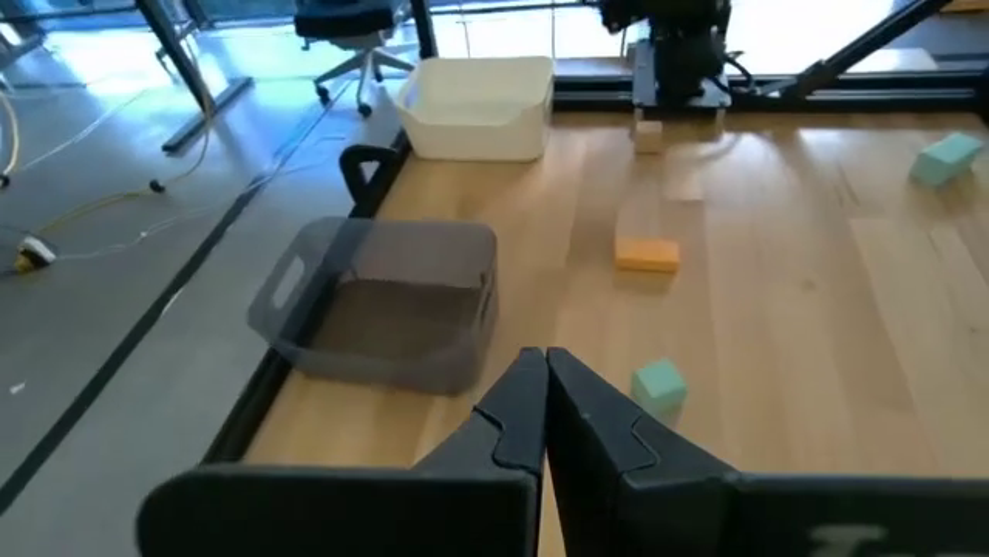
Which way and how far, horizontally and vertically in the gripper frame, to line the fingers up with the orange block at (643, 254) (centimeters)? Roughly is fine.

Right: 13 cm / down: 9 cm

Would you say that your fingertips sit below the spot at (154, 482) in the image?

No

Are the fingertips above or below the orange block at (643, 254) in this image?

Below

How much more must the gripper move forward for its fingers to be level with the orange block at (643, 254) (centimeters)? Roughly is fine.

About 39 cm

